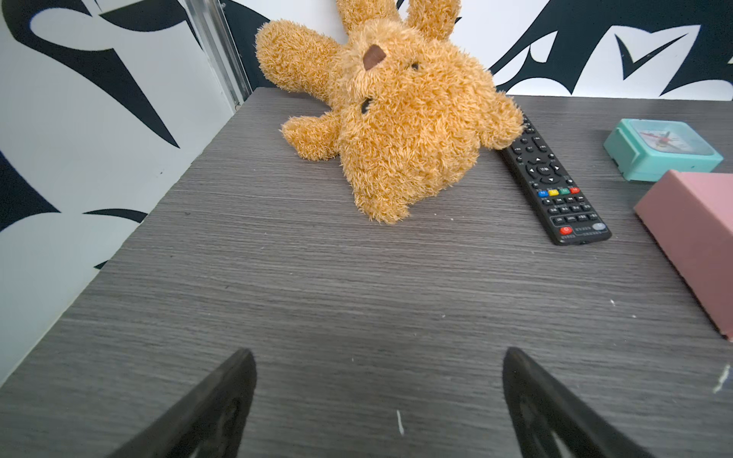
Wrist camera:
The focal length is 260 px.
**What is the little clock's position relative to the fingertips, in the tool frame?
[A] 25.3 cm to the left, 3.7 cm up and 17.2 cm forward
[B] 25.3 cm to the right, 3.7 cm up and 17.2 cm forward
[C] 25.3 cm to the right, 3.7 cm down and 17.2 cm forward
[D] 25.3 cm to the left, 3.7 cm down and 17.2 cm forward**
B

